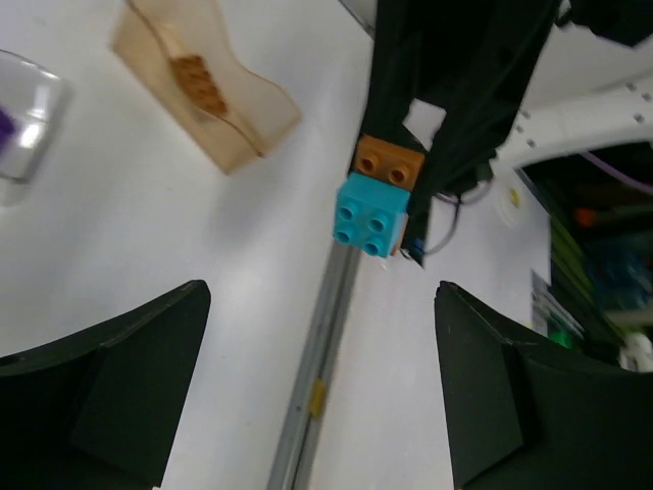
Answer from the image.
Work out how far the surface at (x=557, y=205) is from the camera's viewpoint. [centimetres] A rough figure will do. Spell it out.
three hundred seventy-two centimetres
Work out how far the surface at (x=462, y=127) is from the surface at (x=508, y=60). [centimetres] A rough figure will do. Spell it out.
three centimetres
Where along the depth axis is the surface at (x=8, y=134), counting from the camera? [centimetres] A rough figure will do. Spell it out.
twenty-six centimetres
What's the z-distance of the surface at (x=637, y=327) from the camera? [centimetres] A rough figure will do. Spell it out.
three hundred ninety centimetres
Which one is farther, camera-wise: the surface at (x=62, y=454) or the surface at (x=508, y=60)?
the surface at (x=508, y=60)
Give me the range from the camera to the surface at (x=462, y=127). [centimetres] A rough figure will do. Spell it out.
nineteen centimetres
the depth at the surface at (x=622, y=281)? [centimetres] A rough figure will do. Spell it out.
three hundred seventy-nine centimetres
